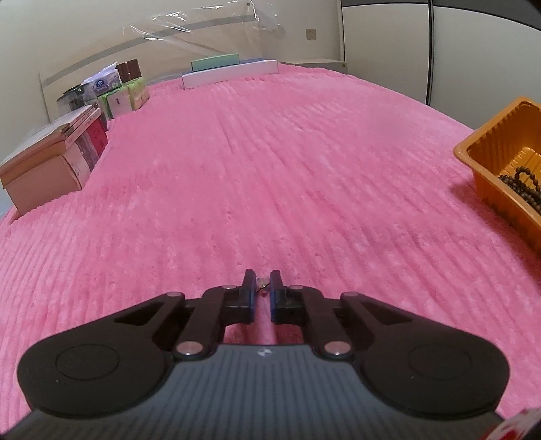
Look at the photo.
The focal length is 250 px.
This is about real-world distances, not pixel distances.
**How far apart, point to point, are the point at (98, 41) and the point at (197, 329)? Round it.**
74 in

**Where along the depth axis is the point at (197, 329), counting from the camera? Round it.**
3 in

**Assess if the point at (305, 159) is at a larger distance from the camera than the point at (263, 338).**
yes

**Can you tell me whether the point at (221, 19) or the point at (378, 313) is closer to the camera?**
the point at (378, 313)

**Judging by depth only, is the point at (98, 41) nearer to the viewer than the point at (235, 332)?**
no

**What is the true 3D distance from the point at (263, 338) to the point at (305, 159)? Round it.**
8 in

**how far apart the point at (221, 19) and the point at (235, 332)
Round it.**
70 in

